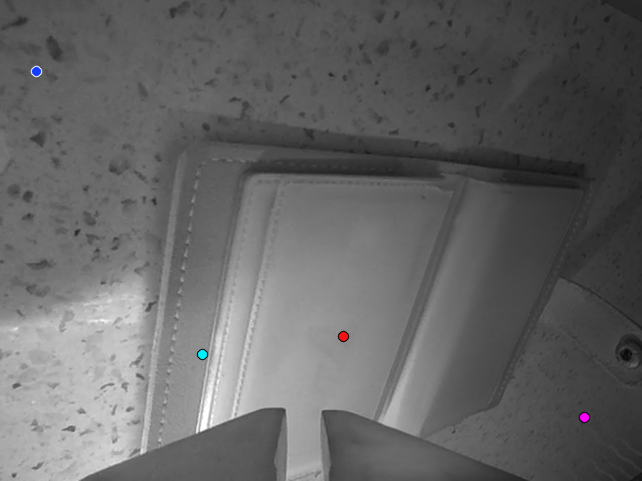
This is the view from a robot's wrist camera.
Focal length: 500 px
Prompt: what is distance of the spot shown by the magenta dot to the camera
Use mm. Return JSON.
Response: {"estimate_mm": 325}

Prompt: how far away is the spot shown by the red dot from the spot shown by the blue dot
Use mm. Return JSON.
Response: {"estimate_mm": 94}

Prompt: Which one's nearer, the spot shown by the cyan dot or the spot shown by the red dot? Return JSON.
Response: {"estimate": "spot shown by the cyan dot"}

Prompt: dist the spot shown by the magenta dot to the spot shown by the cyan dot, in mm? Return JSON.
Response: {"estimate_mm": 300}

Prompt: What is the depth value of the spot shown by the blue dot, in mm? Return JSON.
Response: {"estimate_mm": 79}

